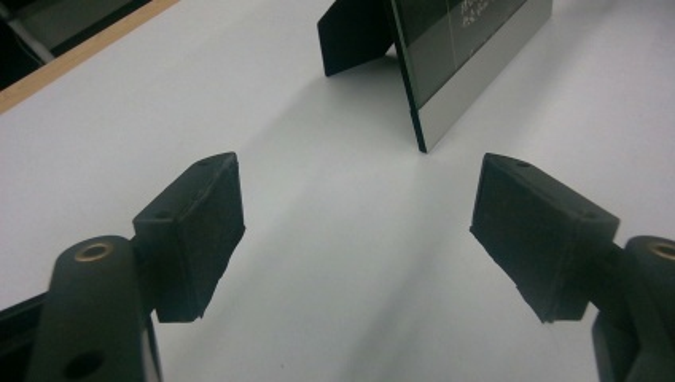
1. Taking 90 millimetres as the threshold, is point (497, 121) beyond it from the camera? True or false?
True
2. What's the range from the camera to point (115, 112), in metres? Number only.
0.275
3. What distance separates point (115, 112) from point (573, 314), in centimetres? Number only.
31.8
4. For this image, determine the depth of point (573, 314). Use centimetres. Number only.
7.9
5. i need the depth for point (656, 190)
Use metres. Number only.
0.163
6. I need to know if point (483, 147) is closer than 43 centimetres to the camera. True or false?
True
